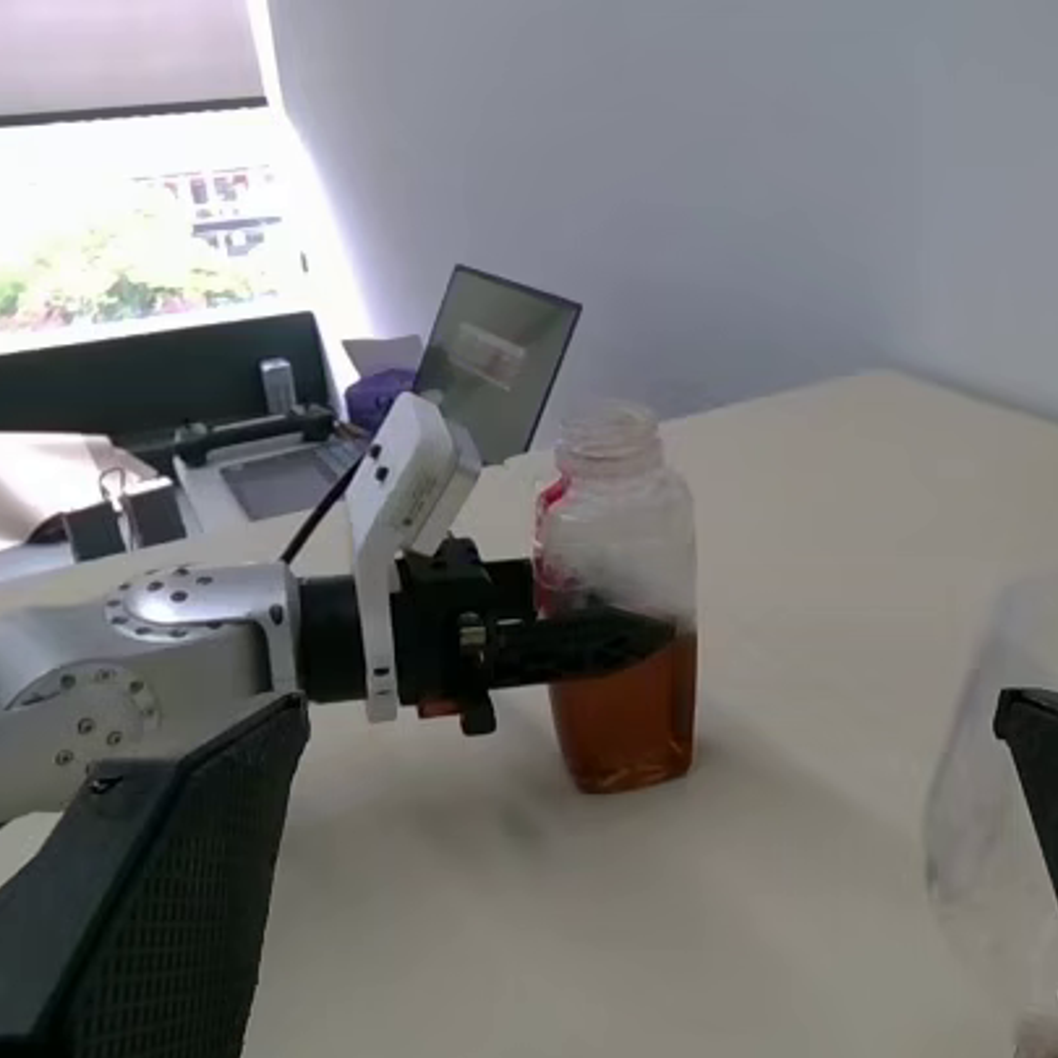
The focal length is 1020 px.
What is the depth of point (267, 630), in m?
0.352
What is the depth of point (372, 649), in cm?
35.9
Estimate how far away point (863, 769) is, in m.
0.420
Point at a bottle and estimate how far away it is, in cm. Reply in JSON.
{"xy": [617, 515], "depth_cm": 35.2}
